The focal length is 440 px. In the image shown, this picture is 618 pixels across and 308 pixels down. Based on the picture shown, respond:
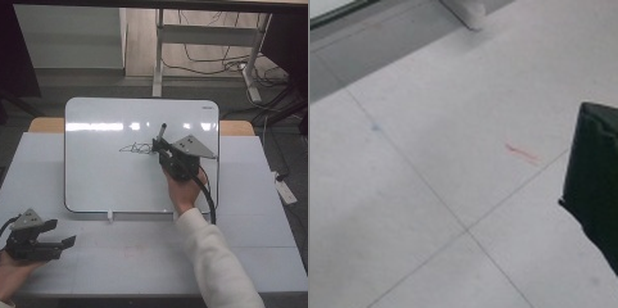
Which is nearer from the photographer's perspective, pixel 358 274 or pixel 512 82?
pixel 358 274

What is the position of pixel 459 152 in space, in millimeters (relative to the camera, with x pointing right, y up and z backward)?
(-2, 1, -170)

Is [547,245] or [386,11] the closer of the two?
[547,245]

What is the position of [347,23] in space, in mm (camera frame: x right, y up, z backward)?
(-50, 56, -186)

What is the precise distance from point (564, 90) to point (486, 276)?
0.317 ft

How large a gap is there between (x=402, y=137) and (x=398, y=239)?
40mm

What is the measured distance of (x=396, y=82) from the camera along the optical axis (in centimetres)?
17.8

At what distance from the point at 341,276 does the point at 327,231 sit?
1.5 cm

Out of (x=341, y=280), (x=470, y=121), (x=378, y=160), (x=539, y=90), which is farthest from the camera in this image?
(x=539, y=90)

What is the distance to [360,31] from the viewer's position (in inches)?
7.31

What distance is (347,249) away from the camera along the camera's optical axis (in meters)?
0.136

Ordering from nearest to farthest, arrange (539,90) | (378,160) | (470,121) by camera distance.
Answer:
1. (378,160)
2. (470,121)
3. (539,90)

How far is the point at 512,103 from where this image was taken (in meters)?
0.192

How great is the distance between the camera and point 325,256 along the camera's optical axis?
0.132 m

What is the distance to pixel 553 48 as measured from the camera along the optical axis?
219 mm

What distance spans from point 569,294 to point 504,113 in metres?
0.075

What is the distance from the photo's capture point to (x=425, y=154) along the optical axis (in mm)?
165

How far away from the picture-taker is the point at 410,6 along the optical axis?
20.3 cm

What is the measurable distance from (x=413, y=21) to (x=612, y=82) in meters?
0.096

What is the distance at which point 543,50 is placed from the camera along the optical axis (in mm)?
216

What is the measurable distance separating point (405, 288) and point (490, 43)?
0.393 feet

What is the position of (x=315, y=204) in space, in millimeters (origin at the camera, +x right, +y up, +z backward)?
(-49, -17, -140)

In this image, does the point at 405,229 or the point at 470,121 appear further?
the point at 470,121
